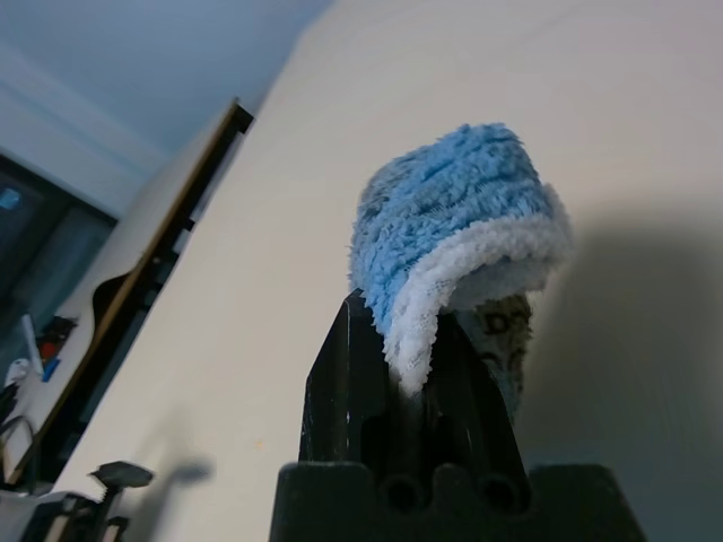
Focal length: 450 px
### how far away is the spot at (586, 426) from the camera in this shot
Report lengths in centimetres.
18.8 centimetres

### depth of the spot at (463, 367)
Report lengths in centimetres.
9.1 centimetres

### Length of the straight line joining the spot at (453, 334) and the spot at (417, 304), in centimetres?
1.4 centimetres

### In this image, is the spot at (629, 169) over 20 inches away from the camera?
No

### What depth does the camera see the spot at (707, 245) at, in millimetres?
188 millimetres

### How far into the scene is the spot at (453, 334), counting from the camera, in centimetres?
10.0 centimetres

